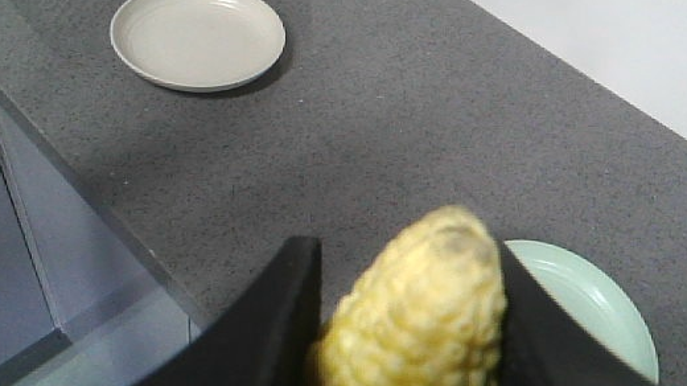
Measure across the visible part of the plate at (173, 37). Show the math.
Actual size ≈ 19.2 cm
Edge pixels: (111, 37), (284, 37)
Size in pixels = 284 - 111 = 173 px
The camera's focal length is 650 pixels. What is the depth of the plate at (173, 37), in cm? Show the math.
Depth = focal length · actual size / size in pixels = 650 · 19.2 / 173 = 72.1 cm
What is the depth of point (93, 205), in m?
0.646
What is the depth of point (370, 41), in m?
0.863
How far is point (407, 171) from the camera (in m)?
0.715
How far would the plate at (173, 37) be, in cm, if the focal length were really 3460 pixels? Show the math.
Depth = focal length · actual size / size in pixels = 3460 · 19.2 / 173 = 384.0 cm
